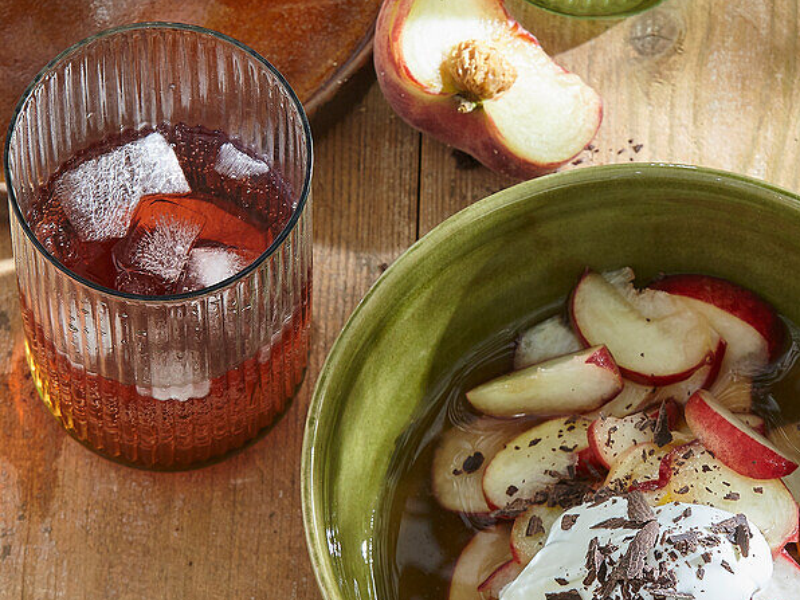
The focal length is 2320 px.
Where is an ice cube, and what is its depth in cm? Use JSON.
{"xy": [118, 185], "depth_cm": 62.9}
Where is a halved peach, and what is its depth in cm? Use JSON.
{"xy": [477, 73], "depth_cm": 65.1}
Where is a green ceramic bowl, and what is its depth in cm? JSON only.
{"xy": [669, 236], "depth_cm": 62.6}
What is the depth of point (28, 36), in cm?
67.8
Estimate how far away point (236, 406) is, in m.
0.628
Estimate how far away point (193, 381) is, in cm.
61.5
